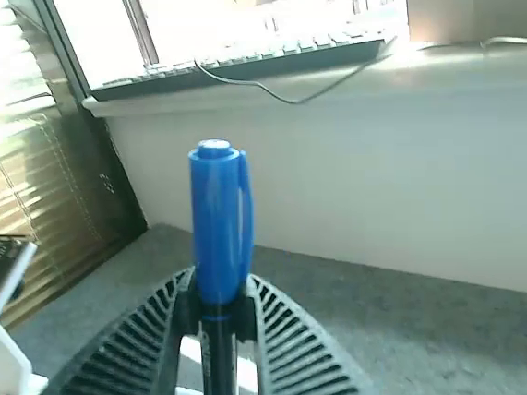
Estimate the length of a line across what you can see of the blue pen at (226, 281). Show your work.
True size ≈ 1.4 cm
Endpoints: (196, 283), (245, 280)
Size in pixels = √((245 - 196)² + (283 - 280)²) = 49 px
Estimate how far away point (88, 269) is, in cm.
79.0
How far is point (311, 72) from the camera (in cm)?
44.3
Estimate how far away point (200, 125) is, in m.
0.615
